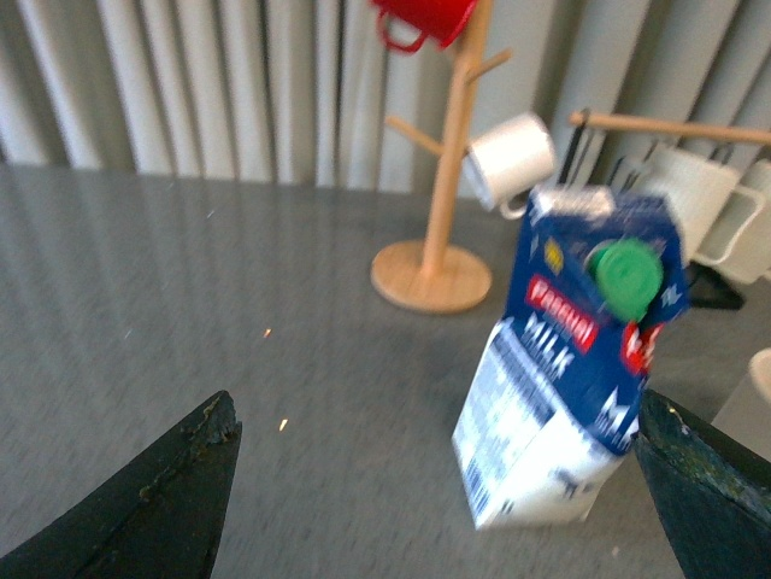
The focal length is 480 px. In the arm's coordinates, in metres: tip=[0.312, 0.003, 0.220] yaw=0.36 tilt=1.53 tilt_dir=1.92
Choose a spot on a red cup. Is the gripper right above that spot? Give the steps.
Red cup: at (428, 18)
Going straight down, the gripper lands: below the image
Offset right in the image ≈ 0.017 m
Offset up in the image ≈ 0.333 m
Image right, in the arm's axes = (cos(yaw), sin(yaw)) = (cos(0.36), sin(0.36)) = (0.936, 0.352)
Image up, in the arm's axes = (-sin(yaw), cos(yaw)) = (-0.352, 0.936)
Move = offset right × image right + offset up × image up = 0.017 × (0.936, 0.352) + 0.333 × (-0.352, 0.936) = (-0.101, 0.318) m
Goal = tip + move = (0.312, 0.003) + (-0.101, 0.318) = (0.211, 0.321) m
Length of the move = √((-0.101)² + 0.318²) = 0.334 m
Lined up (within 0.02 m)? 0.334 ≥ 0.02, so no
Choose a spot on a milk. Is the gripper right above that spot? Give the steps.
Milk: at (566, 361)
Going straight down, the gripper lands: below the image
Offset right in the image ≈ 0.091 m
Offset up in the image ≈ 0.110 m
Image right, in the arm's axes = (cos(yaw), sin(yaw)) = (cos(0.36), sin(0.36)) = (0.936, 0.352)
Image up, in the arm's axes = (-sin(yaw), cos(yaw)) = (-0.352, 0.936)
Move = offset right × image right + offset up × image up = 0.091 × (0.936, 0.352) + 0.110 × (-0.352, 0.936) = (0.046, 0.135) m
Goal = tip + move = (0.312, 0.003) + (0.046, 0.135) = (0.358, 0.138) m
Length of the move = √(0.046² + 0.135²) = 0.143 m
Lined up (within 0.02 m)? 0.143 ≥ 0.02, so no
